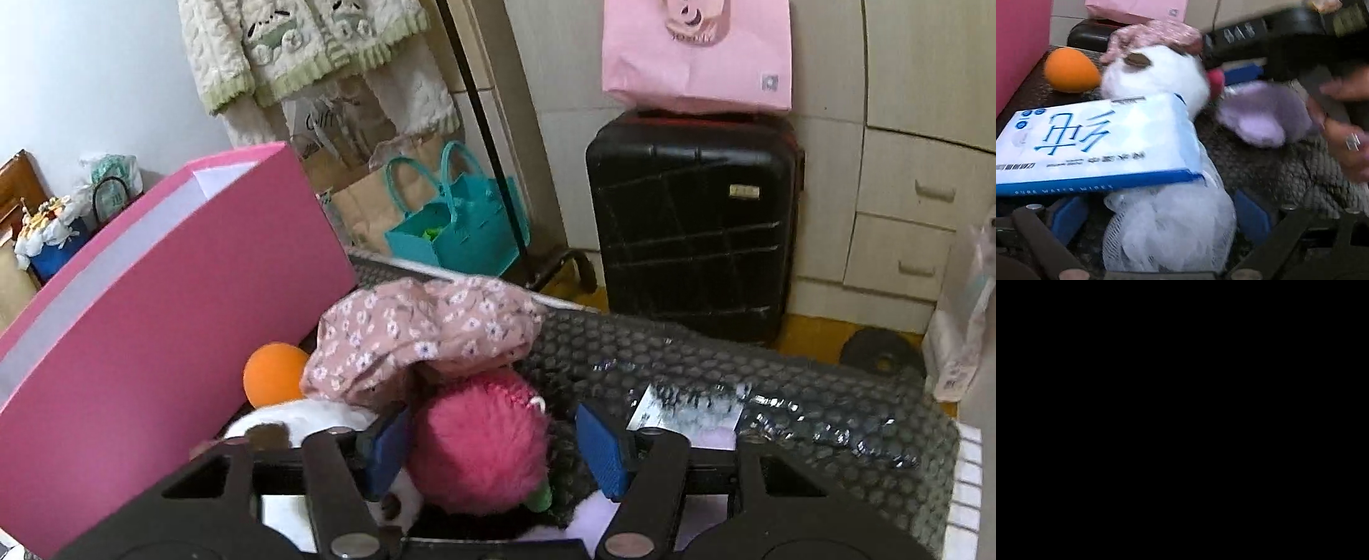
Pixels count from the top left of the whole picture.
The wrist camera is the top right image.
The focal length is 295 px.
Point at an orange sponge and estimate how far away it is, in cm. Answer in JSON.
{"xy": [1070, 71], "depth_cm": 24.0}
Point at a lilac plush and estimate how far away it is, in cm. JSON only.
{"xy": [1263, 115], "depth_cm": 22.9}
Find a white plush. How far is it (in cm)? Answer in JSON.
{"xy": [1154, 76], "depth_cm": 19.2}
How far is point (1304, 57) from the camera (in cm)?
18.2
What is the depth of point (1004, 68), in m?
0.204
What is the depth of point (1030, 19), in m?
0.245
